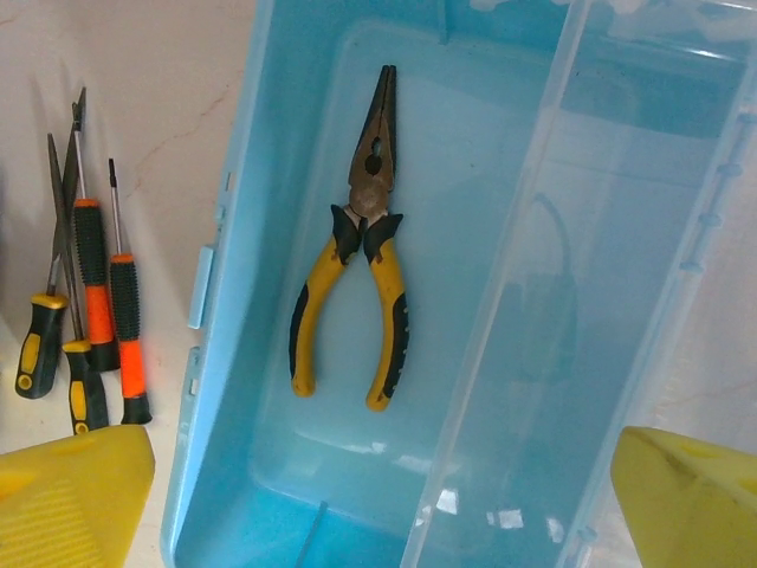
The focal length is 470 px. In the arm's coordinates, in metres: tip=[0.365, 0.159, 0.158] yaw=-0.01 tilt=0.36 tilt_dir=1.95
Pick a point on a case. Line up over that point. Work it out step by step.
Case: at (225, 296)
Spot straight below the gripper: (421, 314)
Error right in the picture ≈ -0.072 m
Error up in the picture ≈ 0.016 m
Picture right, in the arm's axes = (cos(yaw), sin(yaw)) = (cos(-0.01), sin(-0.01)) = (1.000, -0.010)
Picture up, in the arm's axes = (-sin(yaw), cos(yaw)) = (0.010, 1.000)
Move = error right × picture right + error up × picture up = -0.072 × (1.000, -0.010) + 0.016 × (0.010, 1.000) = (-0.072, 0.017) m
Goal = tip + move = (0.365, 0.159) + (-0.072, 0.017) = (0.293, 0.176) m
Distance to move = √((-0.072)² + 0.017²) = 0.074 m
Lined up to begin with (within 0.02 m)? 0.074 ≥ 0.02, so no
